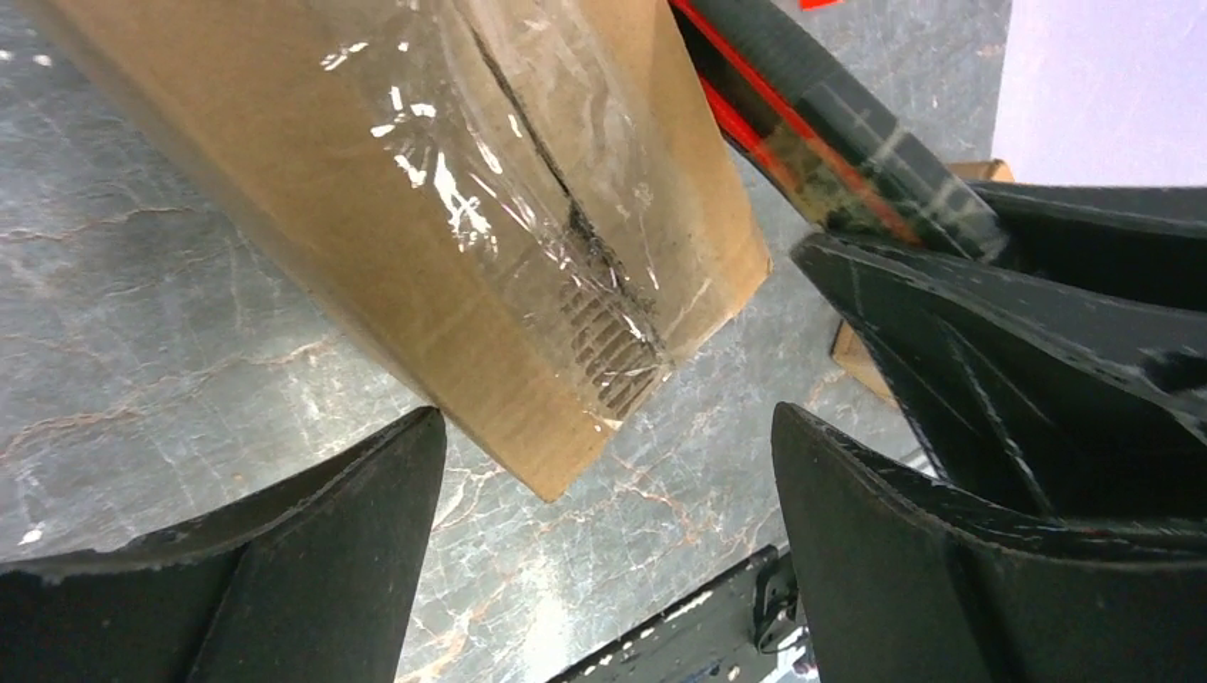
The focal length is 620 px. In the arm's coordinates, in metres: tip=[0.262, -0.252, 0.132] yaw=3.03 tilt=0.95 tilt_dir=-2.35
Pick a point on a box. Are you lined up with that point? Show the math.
Box: pixel (463, 155)
Where the gripper would land if lowered vertically: (597, 417)
Offset right in the image ≈ -0.035 m
Offset up in the image ≈ 0.059 m
Image right, in the arm's axes = (cos(yaw), sin(yaw)) = (cos(3.03), sin(3.03)) = (-0.994, 0.111)
Image up, in the arm's axes = (-sin(yaw), cos(yaw)) = (-0.111, -0.994)
Move = offset right × image right + offset up × image up = -0.035 × (-0.994, 0.111) + 0.059 × (-0.111, -0.994) = (0.028, -0.063) m
Target = tip + move = (0.262, -0.252) + (0.028, -0.063) = (0.290, -0.315) m
Length of the move = √(0.028² + (-0.063)²) = 0.069 m
Lined up (within 0.02 m)? 0.069 ≥ 0.02, so no
